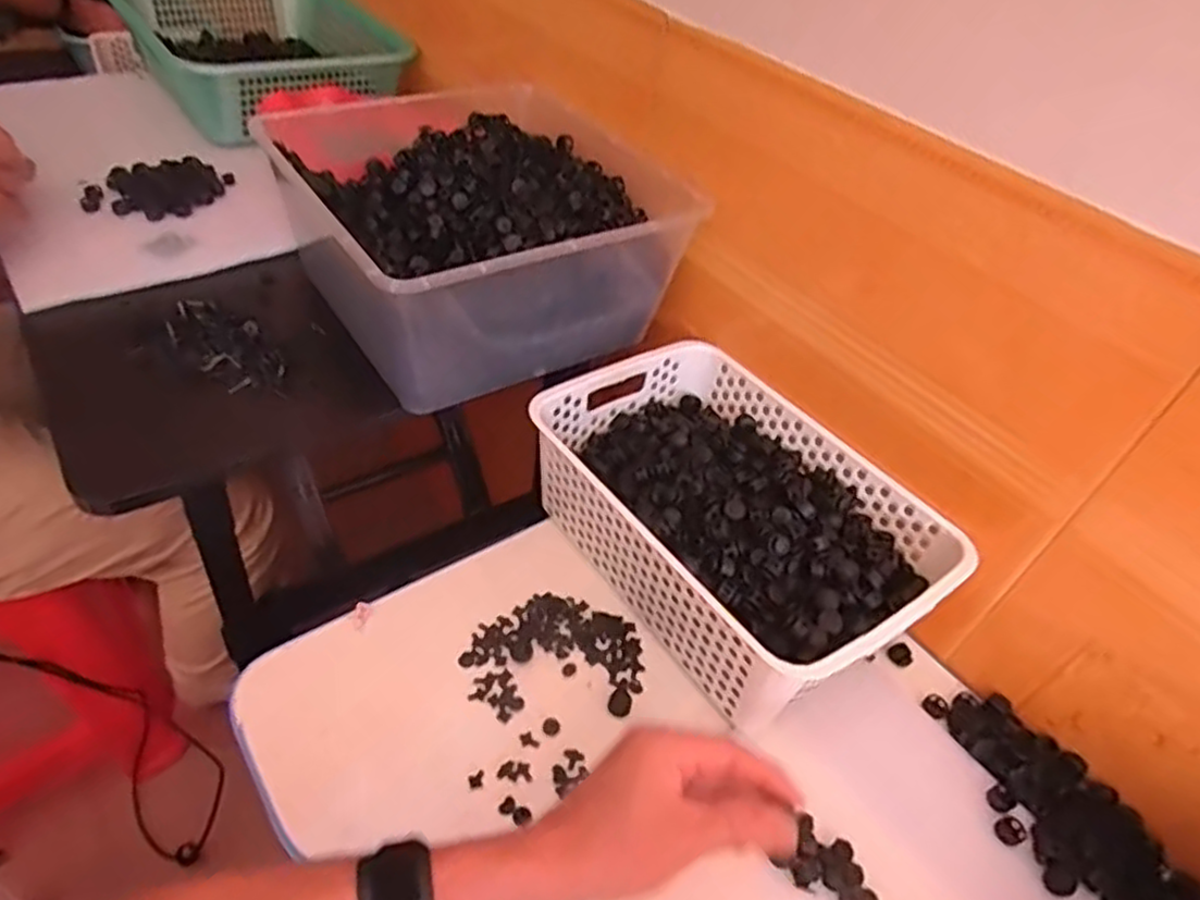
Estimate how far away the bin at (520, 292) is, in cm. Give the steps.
Opposite edges: (284, 207), (709, 207)
True size ≈ 38.5 cm
Size in pixels = 709 − 284 = 425 px
Focal length ≈ 770 px
Depth = focal length × true size ÷ size in pixels = 770 × 38.5 ÷ 425 = 69.8 cm
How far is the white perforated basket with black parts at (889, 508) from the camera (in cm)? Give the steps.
Opposite edges: (610, 364), (874, 655)
True size ≈ 31.8 cm
Size in pixels = √((874 − 610)² + (655 − 364)²) = 393 px
Depth = focal length × true size ÷ size in pixels = 770 × 31.8 ÷ 393 = 62.3 cm
